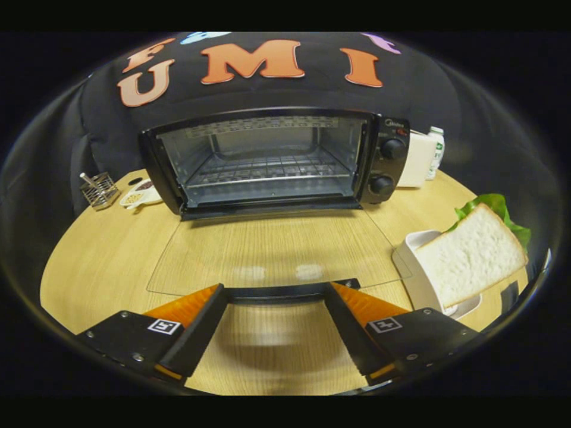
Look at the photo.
Pixel [173, 226] lies at roughly three hundred fourteen millimetres from the camera.
Pixel [195, 304] lies at roughly one hundred ten millimetres from the camera.
Pixel [364, 124] is at a depth of two hundred fifteen millimetres.
The camera sees pixel [378, 130] at a depth of two hundred ten millimetres.
Comparing pixel [148, 204] with pixel [207, 218], the object at greater depth is pixel [148, 204].
